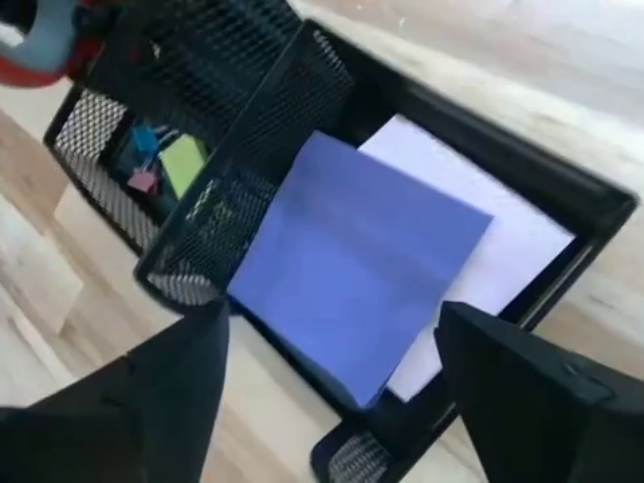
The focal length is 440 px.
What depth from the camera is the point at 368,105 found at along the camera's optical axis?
174 mm

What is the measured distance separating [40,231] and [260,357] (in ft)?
0.547

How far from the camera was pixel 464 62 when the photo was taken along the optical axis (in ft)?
0.561

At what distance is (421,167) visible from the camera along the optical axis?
0.534ft

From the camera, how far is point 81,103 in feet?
0.676

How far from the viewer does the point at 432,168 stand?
0.162 metres

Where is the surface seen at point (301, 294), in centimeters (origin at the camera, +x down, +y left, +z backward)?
(2.1, 0.8, -17.1)

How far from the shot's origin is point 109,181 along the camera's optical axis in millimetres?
219

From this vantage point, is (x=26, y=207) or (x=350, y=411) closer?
(x=350, y=411)

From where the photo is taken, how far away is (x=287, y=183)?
17.5cm

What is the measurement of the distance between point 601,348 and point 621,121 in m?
0.074

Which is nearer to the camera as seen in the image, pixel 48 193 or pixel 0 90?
pixel 48 193

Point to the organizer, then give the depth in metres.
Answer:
[248, 148], 0.154 metres

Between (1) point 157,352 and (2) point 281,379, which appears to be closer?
(1) point 157,352

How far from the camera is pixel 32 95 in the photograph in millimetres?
276

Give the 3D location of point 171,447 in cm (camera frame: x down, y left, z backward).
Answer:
(3.3, 2.4, -6.9)

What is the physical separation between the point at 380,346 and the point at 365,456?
42 millimetres

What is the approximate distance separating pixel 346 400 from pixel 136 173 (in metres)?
0.153
